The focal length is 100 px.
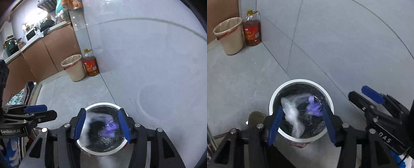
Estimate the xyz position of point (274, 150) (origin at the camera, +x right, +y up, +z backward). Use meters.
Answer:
(-0.156, -0.307, -0.337)

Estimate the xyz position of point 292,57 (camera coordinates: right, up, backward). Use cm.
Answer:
(-10.1, 15.5, -53.3)

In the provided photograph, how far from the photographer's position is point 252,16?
0.52 meters

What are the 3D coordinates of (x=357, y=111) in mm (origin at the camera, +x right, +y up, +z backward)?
(206, -121, -368)

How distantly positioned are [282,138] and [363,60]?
0.56 m

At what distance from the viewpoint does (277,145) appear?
0.45m

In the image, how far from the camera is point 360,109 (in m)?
0.35

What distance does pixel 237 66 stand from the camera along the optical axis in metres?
0.60

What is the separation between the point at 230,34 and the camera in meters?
0.44

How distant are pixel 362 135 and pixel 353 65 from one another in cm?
25.9

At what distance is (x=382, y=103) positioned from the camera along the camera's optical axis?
142mm

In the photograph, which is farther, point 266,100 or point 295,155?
point 266,100

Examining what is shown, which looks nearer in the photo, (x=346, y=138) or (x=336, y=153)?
(x=346, y=138)

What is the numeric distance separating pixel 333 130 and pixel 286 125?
359mm

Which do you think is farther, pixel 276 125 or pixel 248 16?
pixel 248 16

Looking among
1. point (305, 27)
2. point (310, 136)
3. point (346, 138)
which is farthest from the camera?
point (305, 27)

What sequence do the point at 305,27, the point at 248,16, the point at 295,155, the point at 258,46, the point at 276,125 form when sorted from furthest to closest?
the point at 258,46
the point at 248,16
the point at 295,155
the point at 305,27
the point at 276,125

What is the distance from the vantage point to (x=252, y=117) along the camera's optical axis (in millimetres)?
461

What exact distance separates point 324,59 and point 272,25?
1.468 ft

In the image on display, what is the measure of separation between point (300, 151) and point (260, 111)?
356 mm

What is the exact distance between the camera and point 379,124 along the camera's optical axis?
82 millimetres

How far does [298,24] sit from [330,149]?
742 mm

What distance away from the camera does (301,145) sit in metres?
0.28
